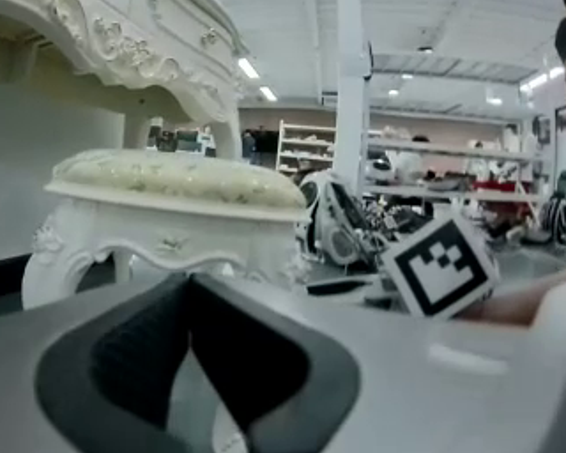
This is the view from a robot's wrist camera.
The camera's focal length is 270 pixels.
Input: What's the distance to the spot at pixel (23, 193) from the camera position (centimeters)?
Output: about 43.8 cm
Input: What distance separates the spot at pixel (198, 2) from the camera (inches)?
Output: about 14.3 in
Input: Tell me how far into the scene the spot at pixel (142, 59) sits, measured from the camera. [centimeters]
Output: about 27.2 cm
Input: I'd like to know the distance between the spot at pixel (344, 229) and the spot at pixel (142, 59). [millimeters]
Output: about 1109 mm
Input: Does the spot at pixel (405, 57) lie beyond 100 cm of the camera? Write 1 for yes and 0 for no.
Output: 1
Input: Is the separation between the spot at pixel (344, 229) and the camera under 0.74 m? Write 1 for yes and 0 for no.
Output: 0
